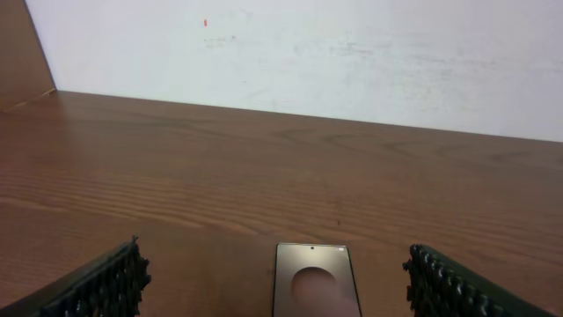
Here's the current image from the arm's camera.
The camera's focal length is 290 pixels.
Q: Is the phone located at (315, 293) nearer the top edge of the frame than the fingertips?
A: No.
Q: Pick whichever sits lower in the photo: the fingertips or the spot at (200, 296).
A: The spot at (200, 296) is lower in the photo.
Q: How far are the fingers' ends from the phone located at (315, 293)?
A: The gap between the jaw tips and the phone located at (315, 293) is about 194 mm.
